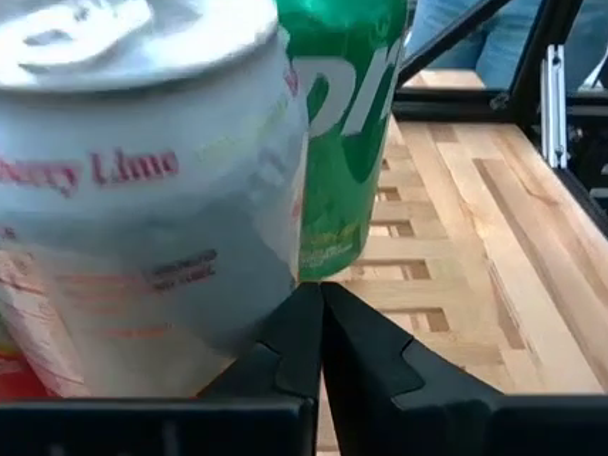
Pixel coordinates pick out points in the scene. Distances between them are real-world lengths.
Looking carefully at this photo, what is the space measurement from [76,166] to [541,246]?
19.34 inches

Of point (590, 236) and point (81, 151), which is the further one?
point (590, 236)

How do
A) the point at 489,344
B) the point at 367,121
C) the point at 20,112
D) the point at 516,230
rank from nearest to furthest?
the point at 20,112 < the point at 367,121 < the point at 489,344 < the point at 516,230

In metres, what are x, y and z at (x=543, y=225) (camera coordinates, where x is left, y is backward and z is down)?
(-0.253, -0.499, -0.003)

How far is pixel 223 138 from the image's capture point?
2.78 inches

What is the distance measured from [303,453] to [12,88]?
0.058 m

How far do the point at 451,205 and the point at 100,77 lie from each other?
494mm

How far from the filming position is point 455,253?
0.458 meters

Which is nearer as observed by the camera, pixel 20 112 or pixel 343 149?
pixel 20 112

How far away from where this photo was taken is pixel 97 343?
8.3 centimetres

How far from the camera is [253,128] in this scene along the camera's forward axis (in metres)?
0.074

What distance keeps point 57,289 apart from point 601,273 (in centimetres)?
49.5

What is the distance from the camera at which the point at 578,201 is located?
0.537m

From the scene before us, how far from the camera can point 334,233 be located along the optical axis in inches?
6.79

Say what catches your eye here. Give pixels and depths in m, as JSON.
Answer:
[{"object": "green can", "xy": [341, 121], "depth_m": 0.140}]

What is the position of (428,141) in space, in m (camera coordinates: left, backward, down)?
(-0.164, -0.621, -0.116)

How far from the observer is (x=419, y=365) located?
6.6 centimetres

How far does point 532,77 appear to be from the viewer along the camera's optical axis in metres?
0.620
